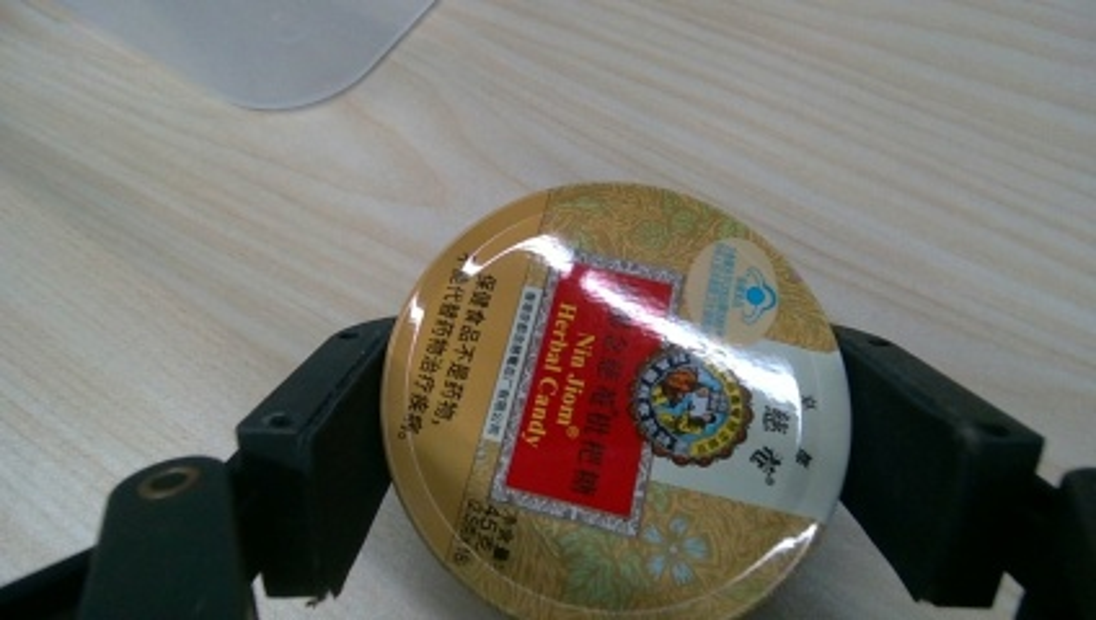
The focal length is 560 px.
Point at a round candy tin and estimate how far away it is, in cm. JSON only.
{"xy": [619, 393], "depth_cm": 7.0}
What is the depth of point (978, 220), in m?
0.131
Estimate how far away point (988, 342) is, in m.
0.120
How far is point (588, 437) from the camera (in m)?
0.068
